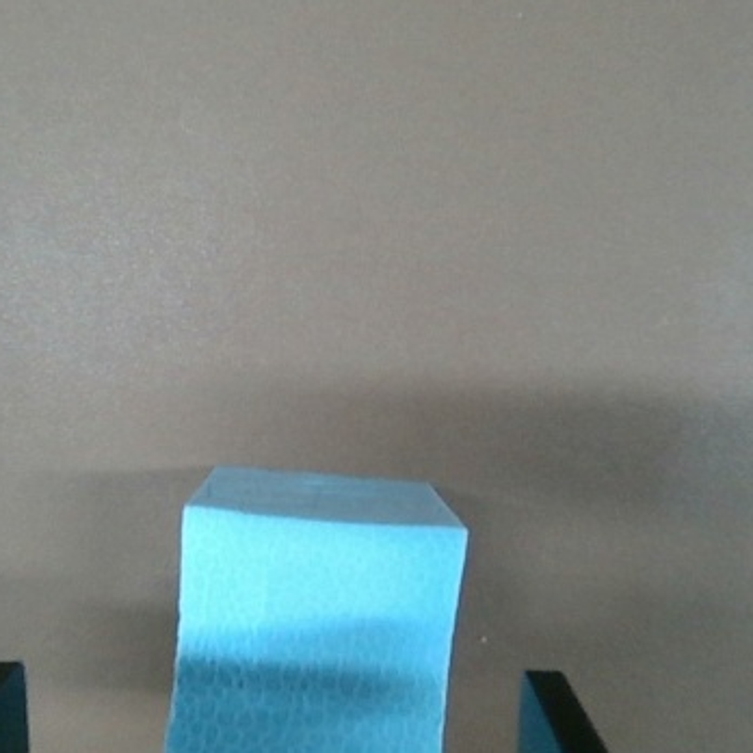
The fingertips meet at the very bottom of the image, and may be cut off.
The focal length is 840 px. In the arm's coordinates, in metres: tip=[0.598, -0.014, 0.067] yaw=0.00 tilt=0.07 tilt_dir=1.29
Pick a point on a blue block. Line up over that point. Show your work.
Blue block: pixel (316, 632)
Going straight down, the gripper lands at: (274, 720)
Error right in the picture ~ 0.008 m
Error up in the picture ~ 0.019 m
Picture right, in the arm's axes = (cos(yaw), sin(yaw)) = (cos(0.00), sin(0.00)) = (1.000, 0.000)
Picture up, in the arm's axes = (-sin(yaw), cos(yaw)) = (0.000, 1.000)
Move = error right * picture right + error up * picture up = 0.008 * (1.000, 0.000) + 0.019 * (0.000, 1.000) = (0.008, 0.019) m
New position = tip + move = (0.598, -0.014) + (0.008, 0.019) = (0.606, 0.005) m
Distance to move = sqrt(0.008**2 + 0.019**2) = 0.021 m
Lined up before moving (within 0.02 m)? 0.021 >= 0.02, so no
